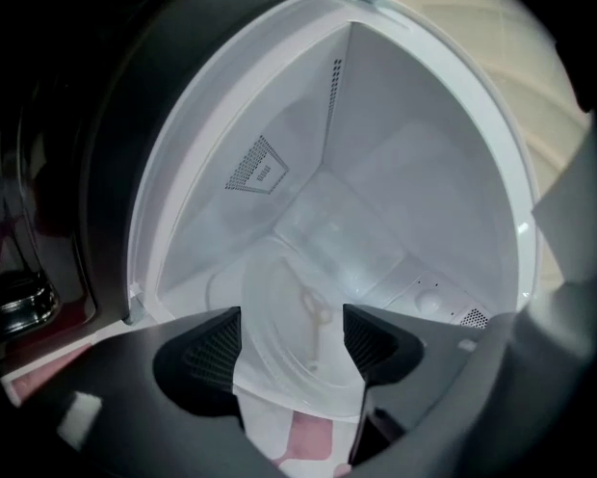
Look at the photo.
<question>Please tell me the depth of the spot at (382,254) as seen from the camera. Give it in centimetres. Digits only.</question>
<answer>29.6</answer>
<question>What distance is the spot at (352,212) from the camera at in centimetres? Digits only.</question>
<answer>28.4</answer>
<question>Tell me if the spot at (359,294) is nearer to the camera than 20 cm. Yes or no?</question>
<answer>no</answer>
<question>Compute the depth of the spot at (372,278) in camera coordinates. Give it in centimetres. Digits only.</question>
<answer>31.0</answer>
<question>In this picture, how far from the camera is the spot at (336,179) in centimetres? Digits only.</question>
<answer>26.5</answer>
